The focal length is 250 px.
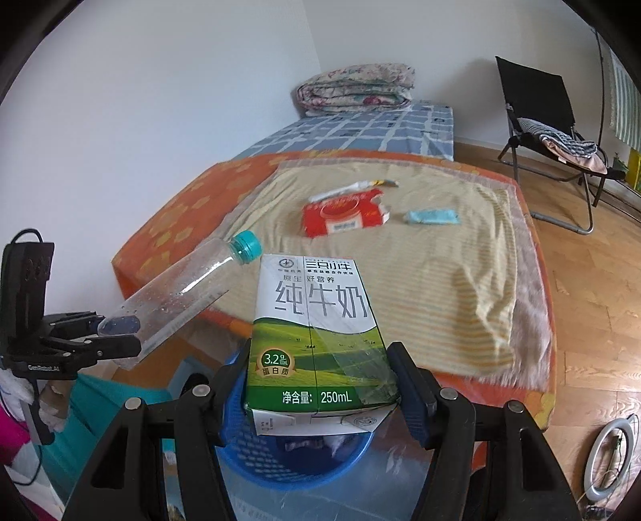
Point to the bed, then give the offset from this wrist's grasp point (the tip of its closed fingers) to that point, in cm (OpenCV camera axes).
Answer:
[192,209], offset (-41.5, -25.8, 55.9)

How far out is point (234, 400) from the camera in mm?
77

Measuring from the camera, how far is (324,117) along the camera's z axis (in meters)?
1.328

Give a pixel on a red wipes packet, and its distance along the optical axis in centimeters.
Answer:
(345, 217), 41.4 centimeters

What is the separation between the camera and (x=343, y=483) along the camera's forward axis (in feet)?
1.259

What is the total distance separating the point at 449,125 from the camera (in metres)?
0.905

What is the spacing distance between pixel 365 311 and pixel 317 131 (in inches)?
47.08

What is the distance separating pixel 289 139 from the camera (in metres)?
1.049

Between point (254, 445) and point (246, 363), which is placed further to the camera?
point (254, 445)

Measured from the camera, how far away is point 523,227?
365mm

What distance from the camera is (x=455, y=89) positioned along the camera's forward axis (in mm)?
1182

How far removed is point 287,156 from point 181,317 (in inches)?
29.83

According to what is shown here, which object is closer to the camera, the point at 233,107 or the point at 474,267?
the point at 474,267

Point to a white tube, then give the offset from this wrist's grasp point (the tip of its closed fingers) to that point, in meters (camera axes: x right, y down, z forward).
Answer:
(349, 187), offset (0.053, -0.222, 0.352)

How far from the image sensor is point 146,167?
0.712 meters

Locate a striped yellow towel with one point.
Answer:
[453, 281]

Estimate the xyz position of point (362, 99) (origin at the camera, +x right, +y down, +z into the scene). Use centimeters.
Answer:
(24.4, -110.0, 121.2)

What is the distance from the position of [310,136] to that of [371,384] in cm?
116.8

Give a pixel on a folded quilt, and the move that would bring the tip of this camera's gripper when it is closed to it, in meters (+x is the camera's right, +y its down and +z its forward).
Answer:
[357, 90], offset (0.210, -1.184, 1.049)

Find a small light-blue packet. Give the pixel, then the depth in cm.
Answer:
(432, 217), 40.1 cm

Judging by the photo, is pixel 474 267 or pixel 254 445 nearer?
pixel 474 267

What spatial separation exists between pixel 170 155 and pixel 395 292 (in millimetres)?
1024

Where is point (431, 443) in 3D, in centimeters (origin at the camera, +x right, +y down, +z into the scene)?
(3.5, 5.4, 6.1)
